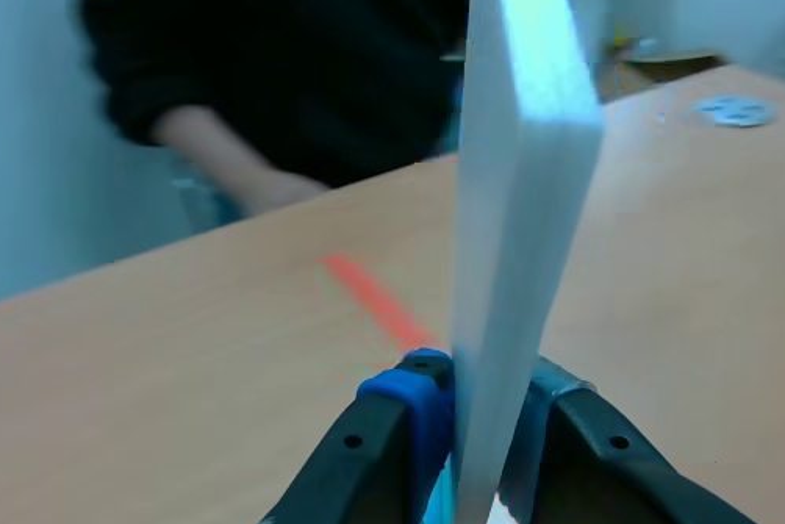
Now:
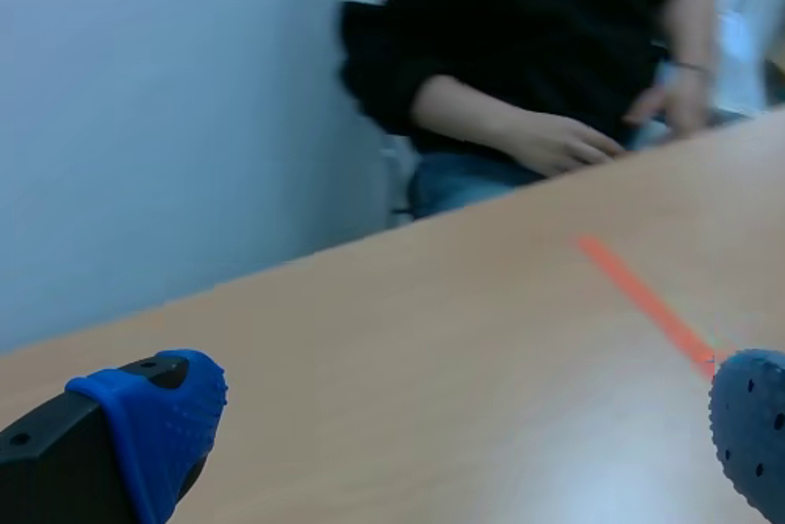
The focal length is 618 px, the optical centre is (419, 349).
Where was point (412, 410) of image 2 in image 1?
[157, 481]
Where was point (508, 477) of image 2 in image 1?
out of view
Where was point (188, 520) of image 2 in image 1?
out of view
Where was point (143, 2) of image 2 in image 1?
out of view
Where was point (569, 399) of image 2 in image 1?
hidden
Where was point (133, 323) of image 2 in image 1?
out of view
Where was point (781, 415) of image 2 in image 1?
on the gripper
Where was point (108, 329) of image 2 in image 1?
out of view
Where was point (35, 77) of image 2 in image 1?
out of view
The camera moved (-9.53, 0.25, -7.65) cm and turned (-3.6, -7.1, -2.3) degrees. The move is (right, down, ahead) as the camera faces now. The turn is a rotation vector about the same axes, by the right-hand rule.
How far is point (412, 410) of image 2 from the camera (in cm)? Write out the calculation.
In image 1: (157, 481)
Lens distortion: small
Corrected for the turn = (157, 481) rotated by (3.6, 7.1, 2.3) degrees = (241, 428)
Parallax in x = 241 - 412 = -171 px
Pixels from centre = 241 - 419 = -178 px
Depth = (focal length * move right - pixels from centre * move ahead) / parallax = (618 * (-9.53) - (-178) * (-7.65)) / (-171) = (-5889.54 - 1361.7) / (-171) = -7251.24 / (-171) = 42.4 cm
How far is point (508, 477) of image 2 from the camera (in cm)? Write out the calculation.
In image 1: out of view, so can't triangulate
Depth by eye: about 37.8 cm
